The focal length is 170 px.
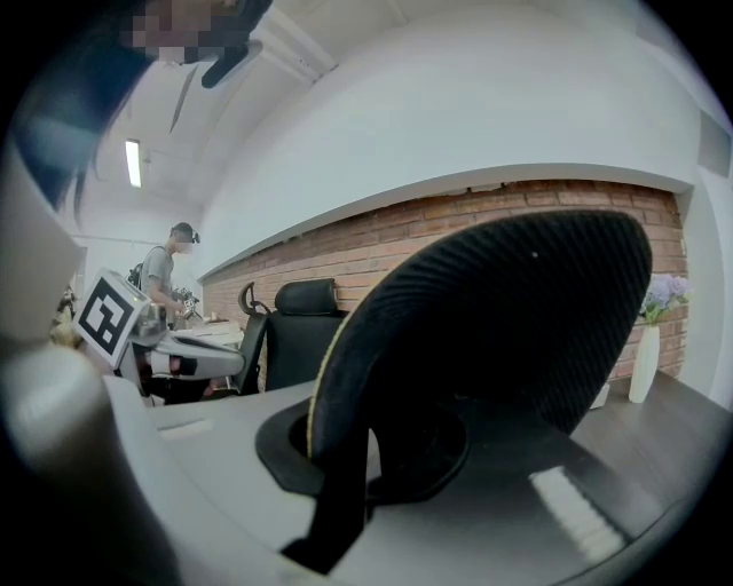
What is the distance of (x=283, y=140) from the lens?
3.056ft

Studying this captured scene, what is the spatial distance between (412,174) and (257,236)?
1044 millimetres

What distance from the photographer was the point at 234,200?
4.569 ft

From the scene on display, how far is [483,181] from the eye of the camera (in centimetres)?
42.7

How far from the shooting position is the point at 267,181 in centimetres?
99.3

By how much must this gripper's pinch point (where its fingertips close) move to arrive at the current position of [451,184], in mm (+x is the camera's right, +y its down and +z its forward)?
(267, -382, 361)

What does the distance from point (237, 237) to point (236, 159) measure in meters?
1.409

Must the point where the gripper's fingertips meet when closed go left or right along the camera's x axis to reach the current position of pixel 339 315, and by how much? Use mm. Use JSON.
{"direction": "left", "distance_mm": 120}

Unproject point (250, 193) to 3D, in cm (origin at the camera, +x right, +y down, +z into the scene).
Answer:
(-97.7, -78.1, 115.0)

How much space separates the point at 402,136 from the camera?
1.604ft

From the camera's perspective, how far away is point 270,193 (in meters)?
0.947

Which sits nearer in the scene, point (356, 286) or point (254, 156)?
point (356, 286)

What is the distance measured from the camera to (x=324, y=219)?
0.736 metres

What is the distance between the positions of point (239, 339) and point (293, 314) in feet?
2.520

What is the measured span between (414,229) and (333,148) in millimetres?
541

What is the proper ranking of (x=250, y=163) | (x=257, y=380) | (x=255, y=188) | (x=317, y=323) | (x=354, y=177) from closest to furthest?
(x=354, y=177), (x=317, y=323), (x=257, y=380), (x=255, y=188), (x=250, y=163)

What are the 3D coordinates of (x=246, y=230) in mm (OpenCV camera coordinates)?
(-944, -451, 1134)

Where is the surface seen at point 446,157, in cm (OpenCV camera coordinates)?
(23.0, -39.6, 42.1)

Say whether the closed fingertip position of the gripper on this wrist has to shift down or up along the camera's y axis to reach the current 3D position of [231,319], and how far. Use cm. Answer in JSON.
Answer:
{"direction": "down", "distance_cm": 29.7}

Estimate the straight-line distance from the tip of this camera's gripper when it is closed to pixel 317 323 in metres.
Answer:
0.679

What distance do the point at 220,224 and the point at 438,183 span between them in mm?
2377

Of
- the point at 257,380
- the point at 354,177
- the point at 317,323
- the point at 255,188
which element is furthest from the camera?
the point at 255,188

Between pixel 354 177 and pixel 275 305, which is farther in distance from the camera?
pixel 275 305

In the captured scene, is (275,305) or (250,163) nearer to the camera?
(275,305)

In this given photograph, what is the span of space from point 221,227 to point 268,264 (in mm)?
1223

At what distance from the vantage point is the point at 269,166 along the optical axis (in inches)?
39.39

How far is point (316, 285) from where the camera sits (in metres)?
0.750
